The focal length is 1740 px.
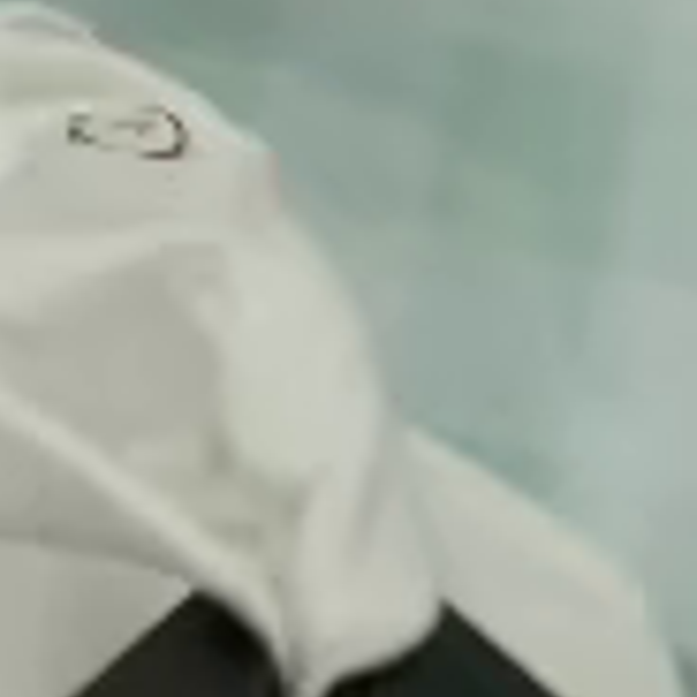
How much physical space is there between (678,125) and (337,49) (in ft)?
0.255

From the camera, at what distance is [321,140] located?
39.2cm

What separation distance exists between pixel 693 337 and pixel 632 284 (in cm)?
1.8

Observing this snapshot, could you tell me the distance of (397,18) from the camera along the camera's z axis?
1.272 feet

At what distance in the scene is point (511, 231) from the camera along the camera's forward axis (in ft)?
1.276

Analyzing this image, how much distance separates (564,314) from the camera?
38.9 centimetres

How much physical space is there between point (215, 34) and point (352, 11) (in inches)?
1.25

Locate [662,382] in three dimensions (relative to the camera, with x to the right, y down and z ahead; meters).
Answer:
(0.069, 0.007, 0.387)

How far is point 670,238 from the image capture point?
0.385m

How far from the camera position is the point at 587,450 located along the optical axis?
0.389 meters

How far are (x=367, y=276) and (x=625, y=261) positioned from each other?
5.8 centimetres

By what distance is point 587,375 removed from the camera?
389 mm

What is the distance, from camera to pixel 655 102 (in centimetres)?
38.3

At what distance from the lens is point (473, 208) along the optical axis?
0.390 meters

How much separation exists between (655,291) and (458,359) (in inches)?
1.81

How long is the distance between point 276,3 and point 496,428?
0.354 ft

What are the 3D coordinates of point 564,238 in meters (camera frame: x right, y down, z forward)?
(0.048, -0.025, 0.388)

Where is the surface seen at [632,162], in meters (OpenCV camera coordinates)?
(0.063, -0.041, 0.385)
